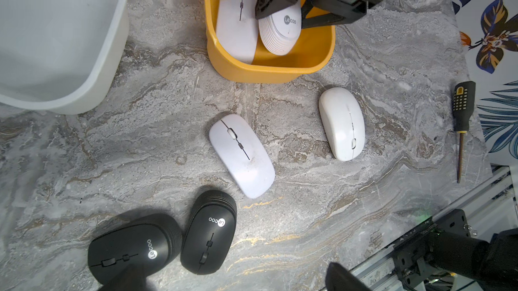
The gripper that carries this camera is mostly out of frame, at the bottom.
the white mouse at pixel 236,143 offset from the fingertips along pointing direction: 17 centimetres.
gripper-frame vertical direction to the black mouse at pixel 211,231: Down.
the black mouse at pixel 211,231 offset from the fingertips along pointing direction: 11 centimetres.
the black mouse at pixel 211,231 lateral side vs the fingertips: Left.
